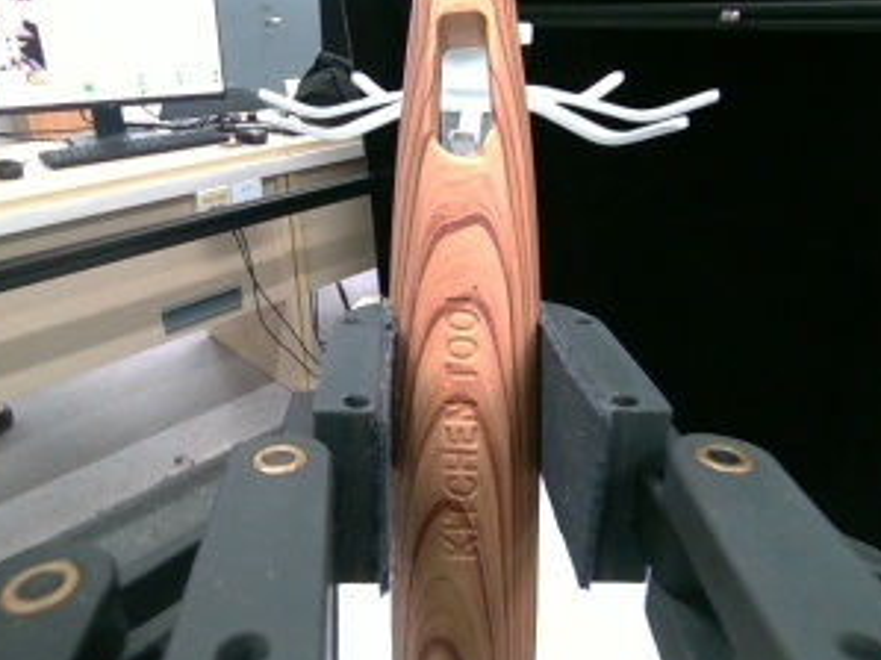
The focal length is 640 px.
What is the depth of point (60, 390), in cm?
199.7
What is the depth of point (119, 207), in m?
1.341
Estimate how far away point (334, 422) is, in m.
0.075
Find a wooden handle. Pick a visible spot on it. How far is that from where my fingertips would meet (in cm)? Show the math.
Where the fingertips would meet: at (449, 363), depth ≈ 11.4 cm
Wooden handle: at (467, 299), depth ≈ 9.4 cm
Forward = object depth - fingertip depth = 9.4 - 11.4 = -2.0 cm
Right of the fingertips ≈ 0.1 cm
Down from the fingertips ≈ -1.1 cm
Total distance = √(forward² + right² + down²) = √((-2.0)² + 0.1² + (-1.1)²) = 2.3 cm
